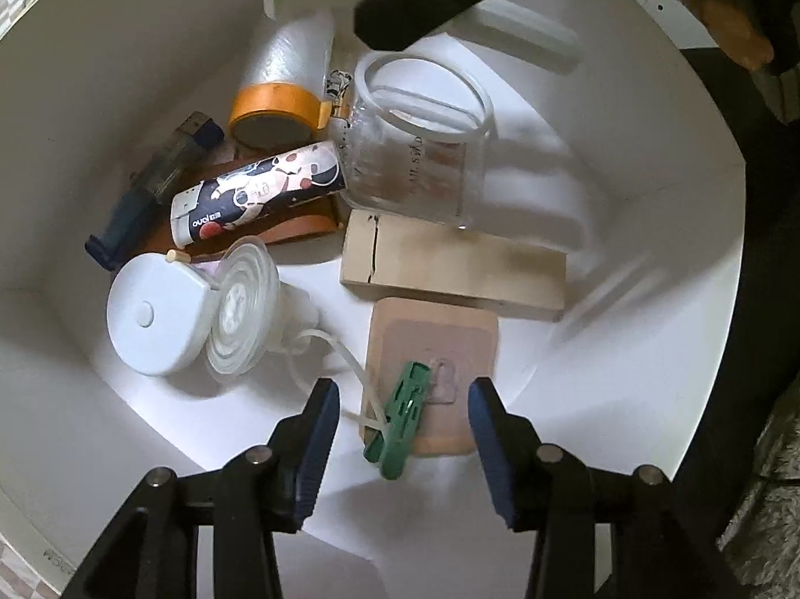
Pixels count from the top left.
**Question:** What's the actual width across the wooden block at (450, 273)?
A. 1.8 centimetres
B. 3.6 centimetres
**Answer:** B

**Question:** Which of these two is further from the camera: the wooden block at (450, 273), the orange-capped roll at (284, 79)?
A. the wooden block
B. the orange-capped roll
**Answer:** A

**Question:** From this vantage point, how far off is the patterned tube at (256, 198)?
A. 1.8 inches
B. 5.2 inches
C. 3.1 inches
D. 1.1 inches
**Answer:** B

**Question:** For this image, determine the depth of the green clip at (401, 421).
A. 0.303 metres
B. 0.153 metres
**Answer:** B

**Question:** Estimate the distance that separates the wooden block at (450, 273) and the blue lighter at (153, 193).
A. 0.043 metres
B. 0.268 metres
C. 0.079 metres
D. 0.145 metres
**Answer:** D

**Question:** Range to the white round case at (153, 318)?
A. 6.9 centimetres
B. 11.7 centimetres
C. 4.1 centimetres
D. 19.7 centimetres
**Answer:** B

